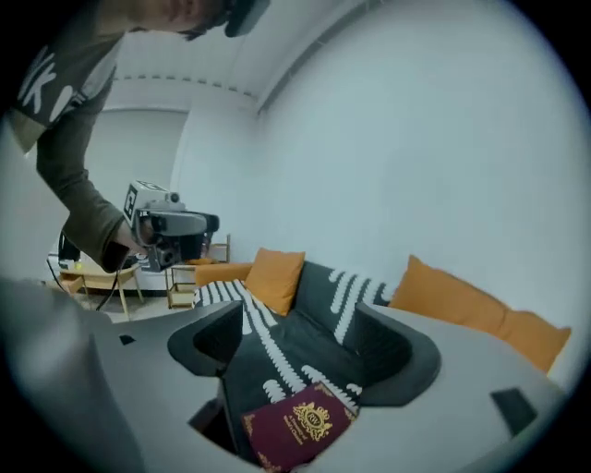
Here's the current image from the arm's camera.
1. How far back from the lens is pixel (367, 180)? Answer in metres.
Roughly 0.592m from the viewpoint.
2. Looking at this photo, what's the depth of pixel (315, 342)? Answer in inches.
The depth is 20.2in.
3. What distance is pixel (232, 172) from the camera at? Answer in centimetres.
164.7cm or so.
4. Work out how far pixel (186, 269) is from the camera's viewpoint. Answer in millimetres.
It's about 1193mm away.
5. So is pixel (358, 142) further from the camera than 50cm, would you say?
yes
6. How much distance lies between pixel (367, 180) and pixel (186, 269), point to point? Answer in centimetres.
About 168.7cm, straight-line.
